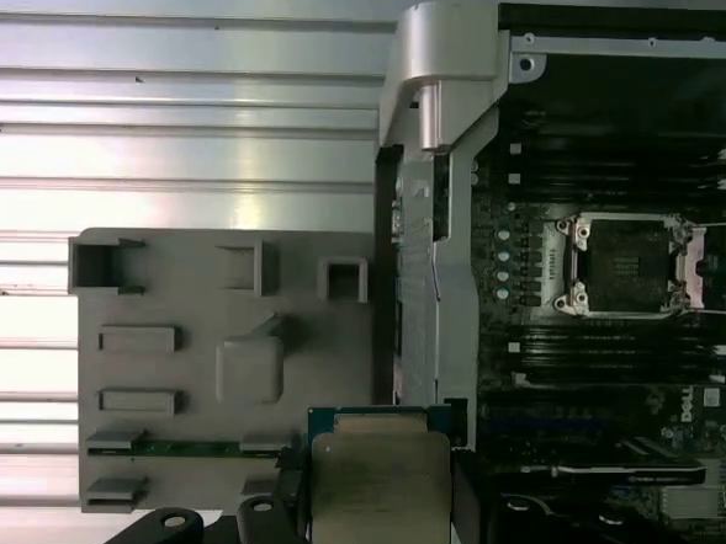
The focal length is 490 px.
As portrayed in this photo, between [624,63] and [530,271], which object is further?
[530,271]

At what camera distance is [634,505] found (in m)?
0.35

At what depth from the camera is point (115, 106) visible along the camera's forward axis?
0.35 m

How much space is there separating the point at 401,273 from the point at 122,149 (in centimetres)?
22.5

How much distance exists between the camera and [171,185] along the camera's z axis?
1.170 feet

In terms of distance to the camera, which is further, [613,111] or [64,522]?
[64,522]

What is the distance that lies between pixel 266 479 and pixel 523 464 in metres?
0.18

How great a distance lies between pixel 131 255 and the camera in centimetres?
35.0

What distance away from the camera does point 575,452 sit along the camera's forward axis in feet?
0.99

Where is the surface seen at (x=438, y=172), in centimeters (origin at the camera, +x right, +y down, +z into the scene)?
(3.2, -4.3, 21.1)

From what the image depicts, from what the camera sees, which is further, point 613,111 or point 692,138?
point 692,138

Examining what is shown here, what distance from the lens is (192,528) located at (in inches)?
3.84

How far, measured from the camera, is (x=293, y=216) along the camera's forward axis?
359 mm

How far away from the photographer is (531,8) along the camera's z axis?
0.641ft

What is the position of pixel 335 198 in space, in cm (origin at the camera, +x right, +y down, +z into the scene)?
(-2.0, -5.4, 36.1)

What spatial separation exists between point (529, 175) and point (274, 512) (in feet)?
1.00

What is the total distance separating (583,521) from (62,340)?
368 mm

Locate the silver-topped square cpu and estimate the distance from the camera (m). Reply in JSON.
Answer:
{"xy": [379, 495], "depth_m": 0.142}
